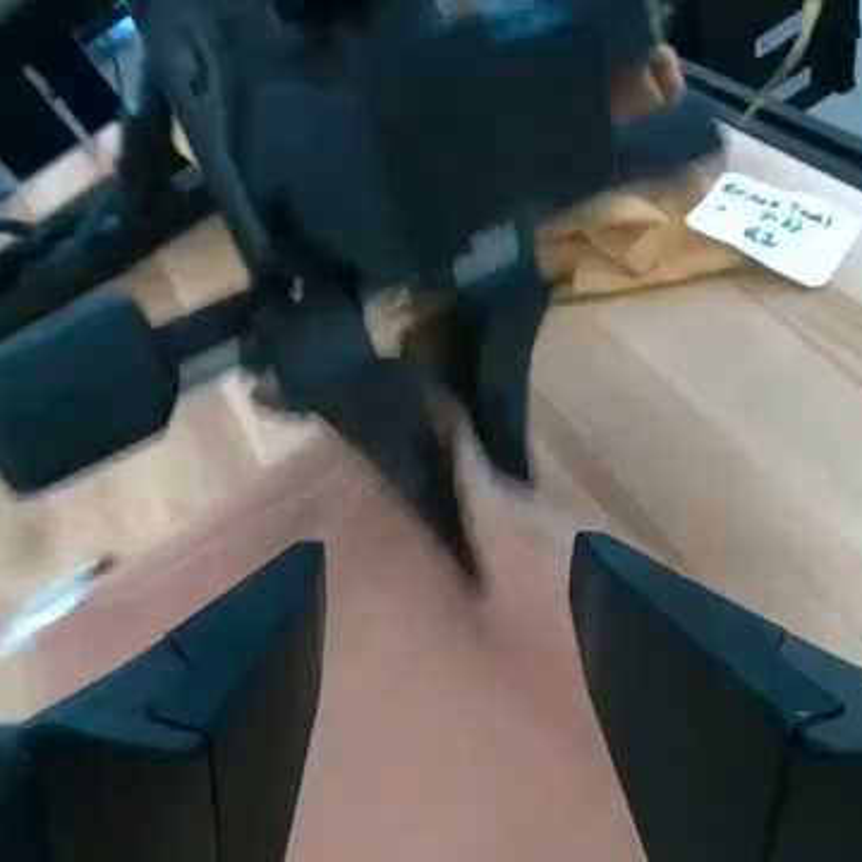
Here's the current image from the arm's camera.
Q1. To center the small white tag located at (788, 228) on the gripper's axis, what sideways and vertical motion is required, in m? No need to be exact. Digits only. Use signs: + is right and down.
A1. 0.13, -0.03

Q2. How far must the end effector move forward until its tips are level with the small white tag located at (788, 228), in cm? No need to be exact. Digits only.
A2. 17

